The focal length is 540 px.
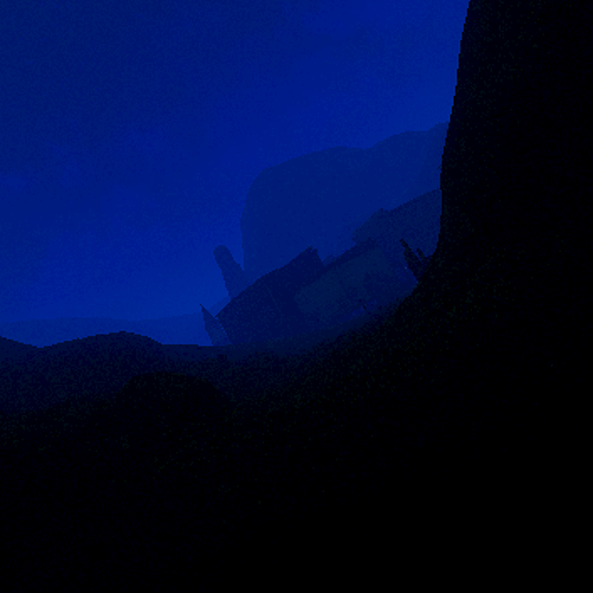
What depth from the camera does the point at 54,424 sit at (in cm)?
1954

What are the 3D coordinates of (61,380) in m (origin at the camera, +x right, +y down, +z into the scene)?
(-16.03, 5.71, 35.85)

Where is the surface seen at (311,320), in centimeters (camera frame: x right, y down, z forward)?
(193, 317, 7731)

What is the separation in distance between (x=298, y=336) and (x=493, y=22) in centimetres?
4645

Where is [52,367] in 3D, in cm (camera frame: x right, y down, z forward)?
(-1805, 522, 3884)

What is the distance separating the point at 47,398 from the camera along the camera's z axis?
110 feet

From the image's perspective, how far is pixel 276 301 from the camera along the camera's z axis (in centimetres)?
7842

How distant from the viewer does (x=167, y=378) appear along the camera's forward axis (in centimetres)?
2054

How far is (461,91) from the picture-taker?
1967cm

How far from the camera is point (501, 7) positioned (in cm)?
1774

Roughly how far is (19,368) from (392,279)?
167ft

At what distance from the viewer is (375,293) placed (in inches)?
2886

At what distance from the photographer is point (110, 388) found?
34.1 meters

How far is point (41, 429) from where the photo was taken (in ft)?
58.2
